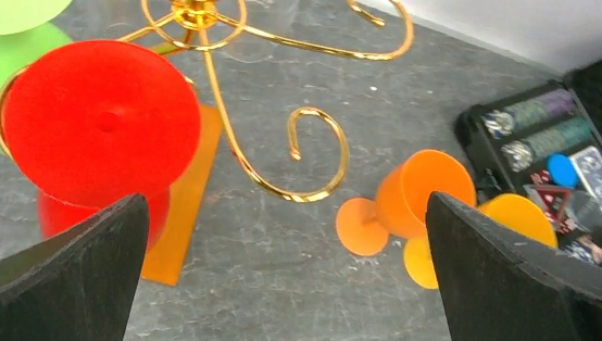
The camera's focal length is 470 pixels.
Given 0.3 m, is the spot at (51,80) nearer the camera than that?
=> Yes.
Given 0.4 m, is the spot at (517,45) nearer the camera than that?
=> No.
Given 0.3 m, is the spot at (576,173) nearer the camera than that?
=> No.
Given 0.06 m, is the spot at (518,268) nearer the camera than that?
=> No.
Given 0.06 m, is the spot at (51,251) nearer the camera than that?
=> No.
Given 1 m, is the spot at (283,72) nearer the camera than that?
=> Yes.
